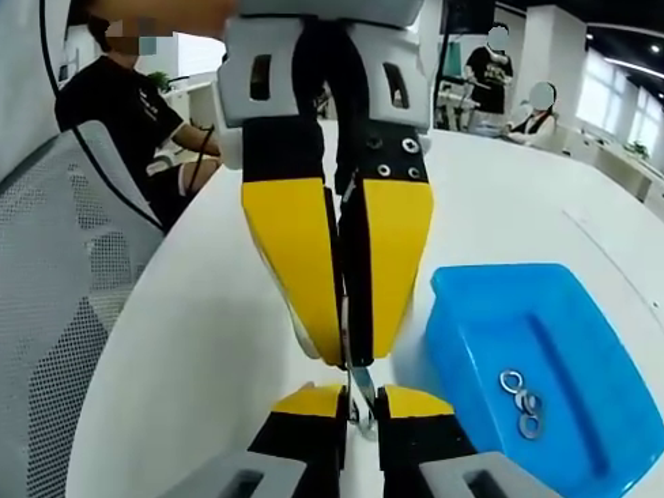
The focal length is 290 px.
- Which sits closer to the camera, the container located at (581, 400) or the surface at (276, 87), in this frame?
- the surface at (276, 87)
- Given the surface at (180, 464) and the surface at (502, 372), return the one farther from the camera.
- the surface at (502, 372)
- The surface at (244, 309) — depth?
- 0.207 m
- Quick one: depth of the surface at (509, 132)?
- 1.793 m
- What's the range from the camera to the surface at (599, 223)?
- 0.349 m
- Could you estimate how far the surface at (476, 442) is from the camera?
- 0.103 m
